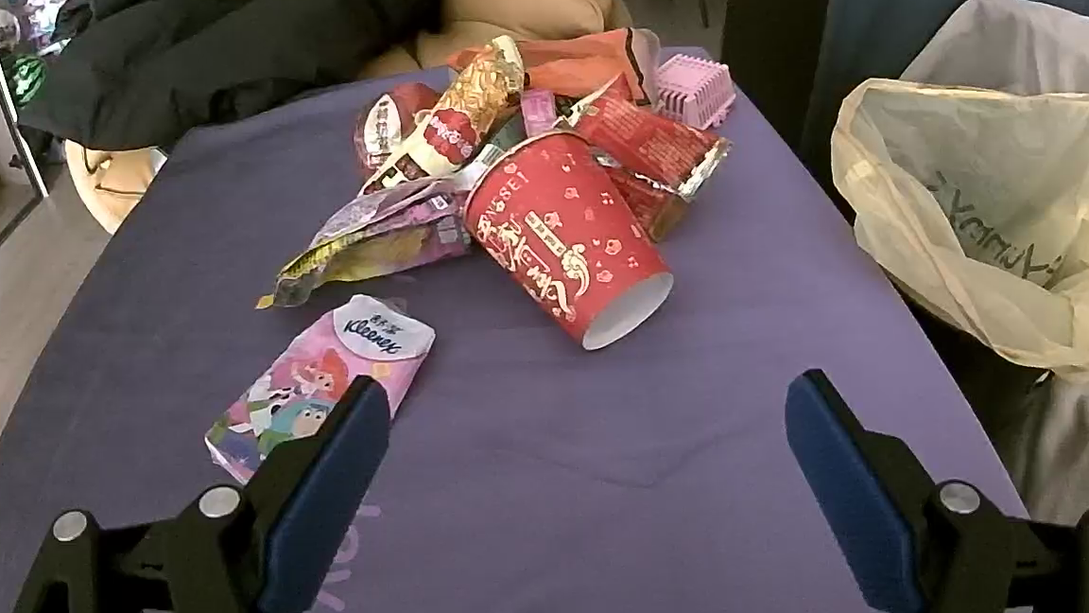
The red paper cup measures 58mm across.
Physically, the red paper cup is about 99mm in length.
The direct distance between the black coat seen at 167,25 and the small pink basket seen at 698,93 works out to 576mm.
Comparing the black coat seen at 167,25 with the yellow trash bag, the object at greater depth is the black coat.
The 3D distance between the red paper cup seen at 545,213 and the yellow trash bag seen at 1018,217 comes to 374mm.
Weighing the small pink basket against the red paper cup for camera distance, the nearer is the red paper cup.
